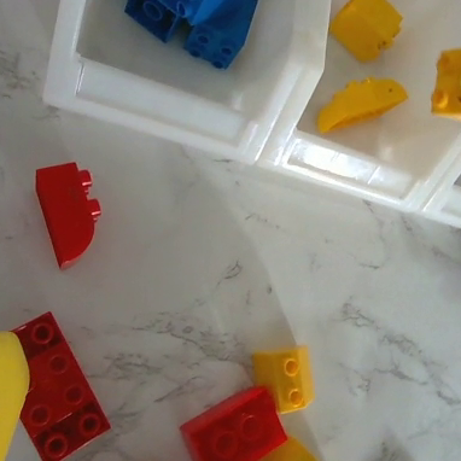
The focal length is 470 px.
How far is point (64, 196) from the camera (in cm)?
22.9
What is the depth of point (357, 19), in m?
0.34
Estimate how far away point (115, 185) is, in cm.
27.2
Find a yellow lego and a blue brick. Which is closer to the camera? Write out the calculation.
Yellow lego: pixel (368, 24), depth ≈ 33.9 cm
Blue brick: pixel (215, 40), depth ≈ 29.0 cm
Depths: 29.0 < 33.9
Closer to the camera: blue brick
